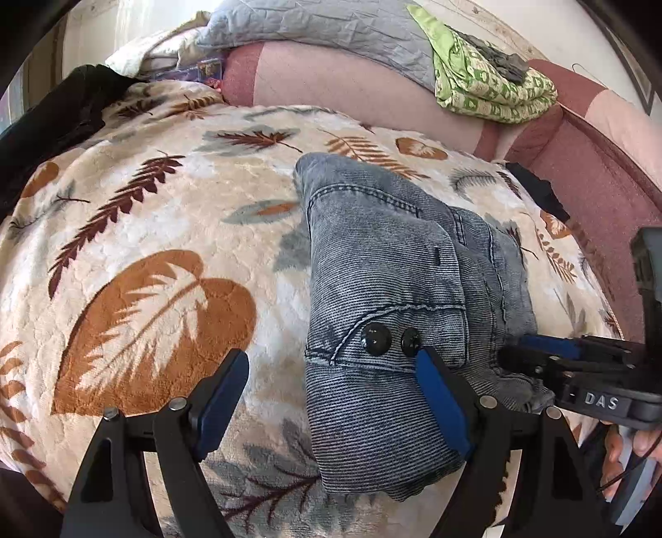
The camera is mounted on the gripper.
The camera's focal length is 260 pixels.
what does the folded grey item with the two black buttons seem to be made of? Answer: it looks like it's made of denim.
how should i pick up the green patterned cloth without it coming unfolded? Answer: support it from underneath with both hands
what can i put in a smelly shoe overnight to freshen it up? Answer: a bit of baking soda
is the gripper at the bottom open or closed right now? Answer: it's open
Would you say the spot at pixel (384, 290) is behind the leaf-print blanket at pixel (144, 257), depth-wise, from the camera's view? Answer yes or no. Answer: No
